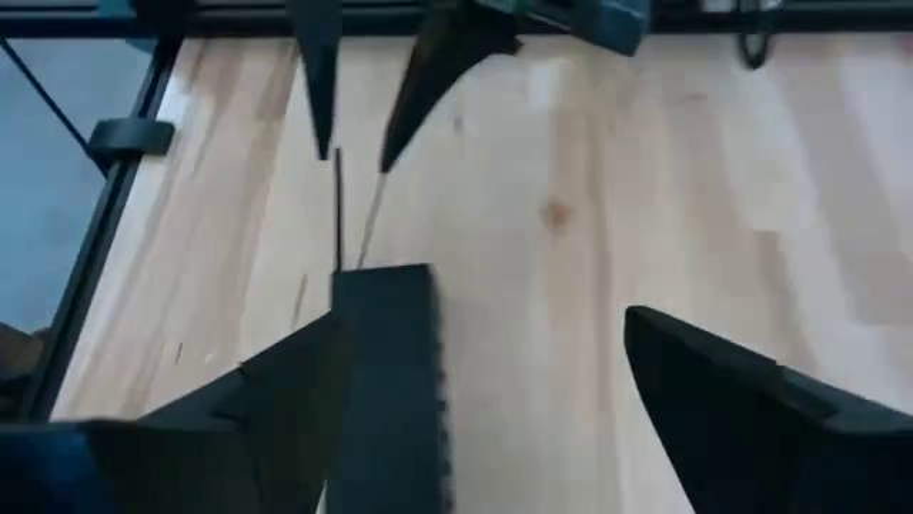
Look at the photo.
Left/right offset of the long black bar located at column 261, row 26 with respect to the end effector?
Left: 16.8 centimetres.
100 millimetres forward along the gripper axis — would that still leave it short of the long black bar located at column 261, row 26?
Yes.
